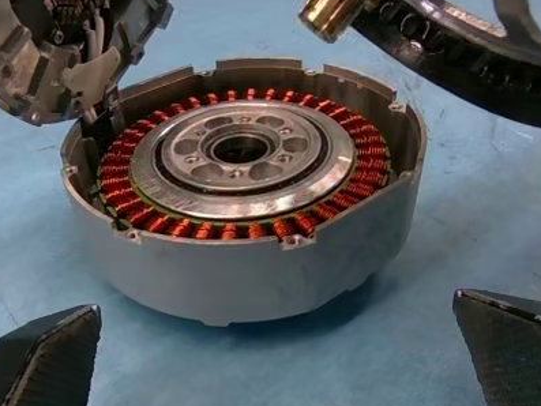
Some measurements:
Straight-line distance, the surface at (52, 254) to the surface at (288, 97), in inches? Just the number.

3.4

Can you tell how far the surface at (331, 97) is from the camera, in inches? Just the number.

6.7

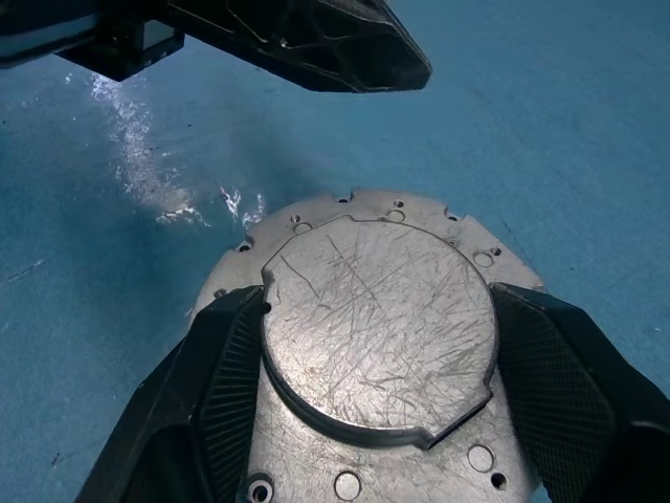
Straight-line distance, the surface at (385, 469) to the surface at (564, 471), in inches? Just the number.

1.2

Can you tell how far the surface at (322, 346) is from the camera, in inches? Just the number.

3.6

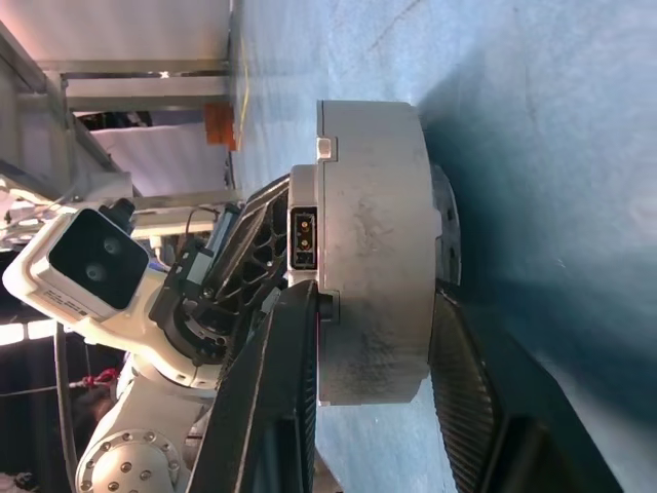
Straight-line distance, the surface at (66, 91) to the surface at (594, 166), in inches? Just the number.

42.9

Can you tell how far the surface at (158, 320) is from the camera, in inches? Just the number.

7.4

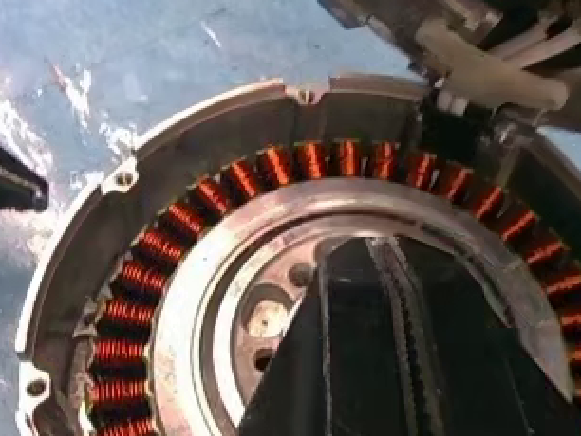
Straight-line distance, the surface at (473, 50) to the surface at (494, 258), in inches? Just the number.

1.3

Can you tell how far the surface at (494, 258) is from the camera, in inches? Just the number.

4.5

